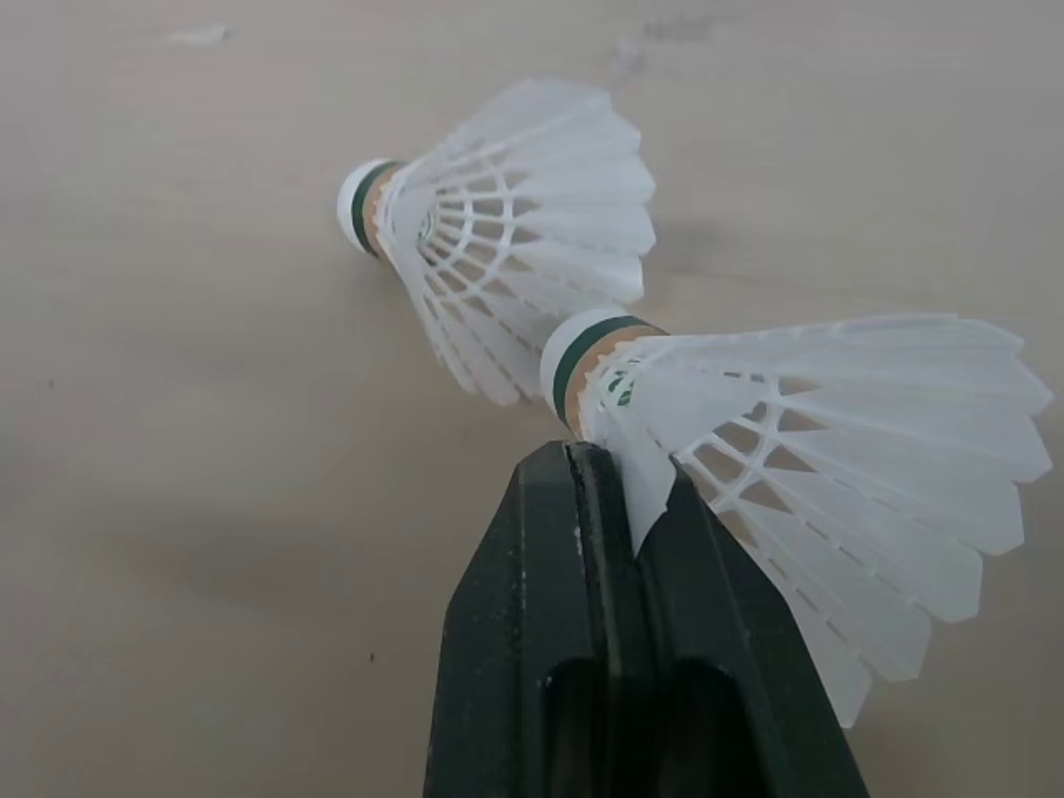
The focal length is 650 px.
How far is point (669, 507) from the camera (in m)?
0.07
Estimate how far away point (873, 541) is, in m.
0.09
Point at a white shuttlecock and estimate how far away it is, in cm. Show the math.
Location: (519, 228)
Edge pixels: (415, 306), (639, 137)
Size in the image = sqrt((639 - 415)^2 + (306 - 137)^2) = 281 px
Real size ≈ 7.2 cm
Depth = focal length * real size / size in the image = 650 * 7.2 / 281 = 16.7 cm
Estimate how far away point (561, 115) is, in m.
0.17
